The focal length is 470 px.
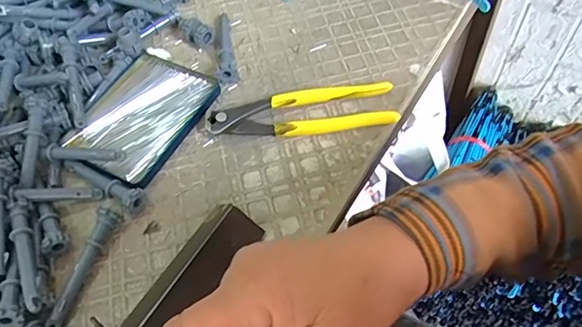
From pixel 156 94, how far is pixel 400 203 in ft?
0.950

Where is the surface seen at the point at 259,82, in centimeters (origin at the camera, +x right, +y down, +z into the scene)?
(-3.0, -7.8, 45.4)

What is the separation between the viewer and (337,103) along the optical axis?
0.428 meters

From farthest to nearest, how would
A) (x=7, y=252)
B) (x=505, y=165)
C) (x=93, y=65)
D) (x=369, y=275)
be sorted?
1. (x=93, y=65)
2. (x=7, y=252)
3. (x=505, y=165)
4. (x=369, y=275)

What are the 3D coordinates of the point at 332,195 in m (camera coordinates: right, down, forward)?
(0.033, 0.026, 0.380)

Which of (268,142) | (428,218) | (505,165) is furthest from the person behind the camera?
(268,142)

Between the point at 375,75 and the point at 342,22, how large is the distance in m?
0.082

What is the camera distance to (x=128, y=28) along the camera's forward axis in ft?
1.495

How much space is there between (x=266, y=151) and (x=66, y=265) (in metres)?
0.184

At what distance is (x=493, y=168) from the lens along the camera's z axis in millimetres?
254

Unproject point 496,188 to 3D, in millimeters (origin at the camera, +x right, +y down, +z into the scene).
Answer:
(106, 13, 243)

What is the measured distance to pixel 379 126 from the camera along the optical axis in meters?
0.407

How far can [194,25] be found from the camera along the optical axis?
0.475 meters

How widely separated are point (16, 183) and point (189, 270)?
0.180 meters

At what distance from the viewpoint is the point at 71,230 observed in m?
0.382

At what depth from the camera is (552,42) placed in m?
0.773

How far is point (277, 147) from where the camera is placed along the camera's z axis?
410mm

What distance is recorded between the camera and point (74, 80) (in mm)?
442

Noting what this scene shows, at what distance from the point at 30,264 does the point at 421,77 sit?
359 mm

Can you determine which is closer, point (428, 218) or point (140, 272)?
point (428, 218)

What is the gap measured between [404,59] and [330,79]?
0.074 m

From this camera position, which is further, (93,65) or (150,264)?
(93,65)

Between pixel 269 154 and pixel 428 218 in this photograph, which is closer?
pixel 428 218
